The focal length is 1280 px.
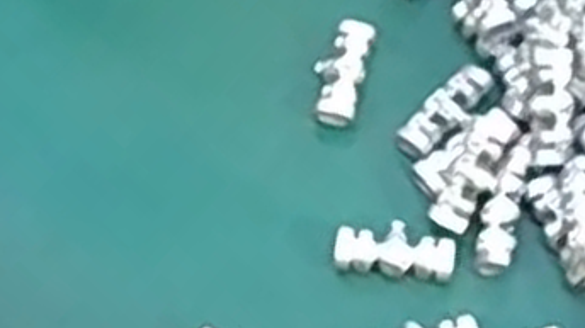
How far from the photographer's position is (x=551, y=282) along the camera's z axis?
1.058 feet

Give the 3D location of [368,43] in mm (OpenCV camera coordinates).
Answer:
(21, -33, 351)

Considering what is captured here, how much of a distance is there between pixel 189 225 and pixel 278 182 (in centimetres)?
2.5

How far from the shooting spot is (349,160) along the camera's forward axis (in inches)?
13.31

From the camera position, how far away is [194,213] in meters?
0.335

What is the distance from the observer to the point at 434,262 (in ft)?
1.048

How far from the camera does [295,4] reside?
363 mm

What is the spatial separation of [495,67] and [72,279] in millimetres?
125

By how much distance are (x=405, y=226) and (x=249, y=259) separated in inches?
1.59

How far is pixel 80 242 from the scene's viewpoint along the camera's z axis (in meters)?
0.334

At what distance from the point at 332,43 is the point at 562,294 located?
9.2 centimetres

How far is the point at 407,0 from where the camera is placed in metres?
0.361

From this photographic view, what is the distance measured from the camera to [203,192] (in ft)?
1.109

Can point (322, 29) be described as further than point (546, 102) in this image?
Yes

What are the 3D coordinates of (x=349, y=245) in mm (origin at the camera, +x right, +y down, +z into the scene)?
(14, 21, 322)

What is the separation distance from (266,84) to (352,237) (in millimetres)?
54

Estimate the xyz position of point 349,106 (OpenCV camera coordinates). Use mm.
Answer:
(15, -16, 343)

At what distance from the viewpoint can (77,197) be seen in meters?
0.341

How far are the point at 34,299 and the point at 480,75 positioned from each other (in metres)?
0.130
